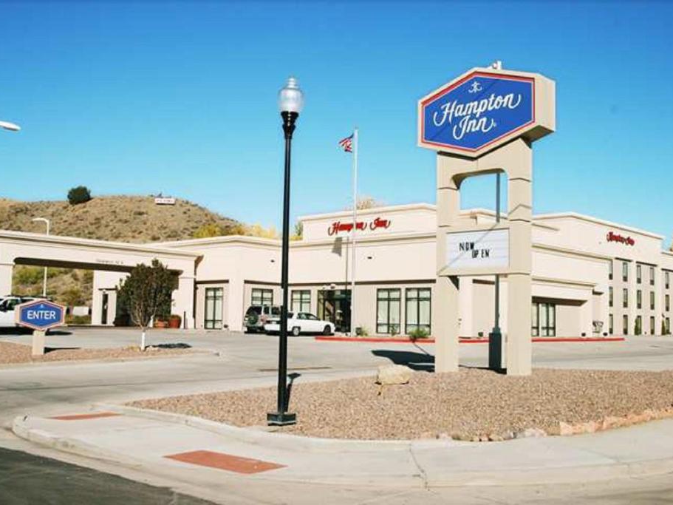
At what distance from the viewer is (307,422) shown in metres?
12.1

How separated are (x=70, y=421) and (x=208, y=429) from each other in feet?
8.35

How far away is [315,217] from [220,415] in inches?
1811

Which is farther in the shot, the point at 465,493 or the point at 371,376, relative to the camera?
the point at 371,376

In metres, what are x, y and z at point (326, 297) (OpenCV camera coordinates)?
(-0.72, 3.13, 51.16)

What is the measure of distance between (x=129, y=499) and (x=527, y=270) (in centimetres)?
1232

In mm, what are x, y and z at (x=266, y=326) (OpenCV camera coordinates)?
(-4200, 4422, 44088)

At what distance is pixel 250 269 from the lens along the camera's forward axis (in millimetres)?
51304

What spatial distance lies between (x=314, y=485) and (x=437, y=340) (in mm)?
10671

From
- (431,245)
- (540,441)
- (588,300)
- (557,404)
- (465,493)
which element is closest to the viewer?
(465,493)

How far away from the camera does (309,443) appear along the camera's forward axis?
10.4 meters

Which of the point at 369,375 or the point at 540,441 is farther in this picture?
the point at 369,375

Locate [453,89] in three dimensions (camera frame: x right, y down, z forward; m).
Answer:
(3.15, -4.38, 19.86)

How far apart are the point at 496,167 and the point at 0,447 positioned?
12859 mm

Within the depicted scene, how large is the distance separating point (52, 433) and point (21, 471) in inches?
101

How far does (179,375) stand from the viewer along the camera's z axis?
21.3 m

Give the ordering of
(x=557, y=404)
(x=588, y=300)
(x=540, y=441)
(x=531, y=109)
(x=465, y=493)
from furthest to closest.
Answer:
(x=588, y=300) > (x=531, y=109) > (x=557, y=404) > (x=540, y=441) > (x=465, y=493)

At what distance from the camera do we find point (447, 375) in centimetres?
1686

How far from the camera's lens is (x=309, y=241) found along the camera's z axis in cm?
5228

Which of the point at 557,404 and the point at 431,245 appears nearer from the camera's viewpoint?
the point at 557,404

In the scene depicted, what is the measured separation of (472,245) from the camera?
60.9 feet

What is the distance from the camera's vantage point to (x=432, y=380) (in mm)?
16128

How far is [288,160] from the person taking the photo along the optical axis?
42.2 ft
